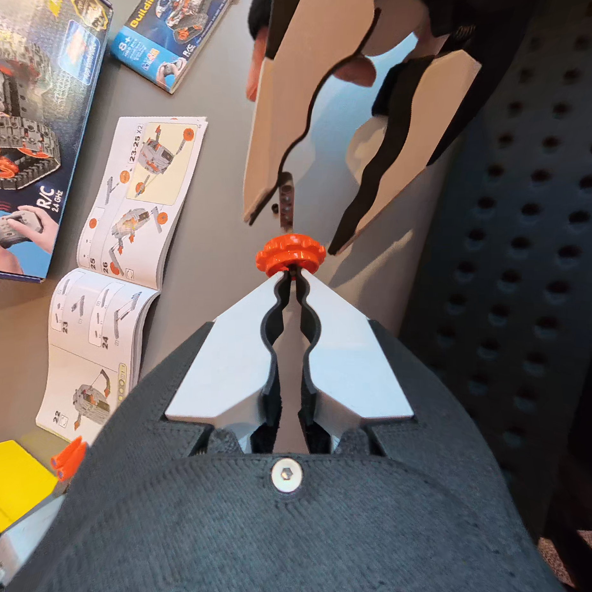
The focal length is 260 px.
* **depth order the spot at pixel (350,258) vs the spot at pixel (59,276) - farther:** spot at pixel (59,276)
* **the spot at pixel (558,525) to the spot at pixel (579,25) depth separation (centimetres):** 11
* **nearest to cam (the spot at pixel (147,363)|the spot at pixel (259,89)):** spot at pixel (259,89)
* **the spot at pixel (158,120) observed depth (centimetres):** 28
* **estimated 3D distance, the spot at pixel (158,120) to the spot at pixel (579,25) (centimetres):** 35
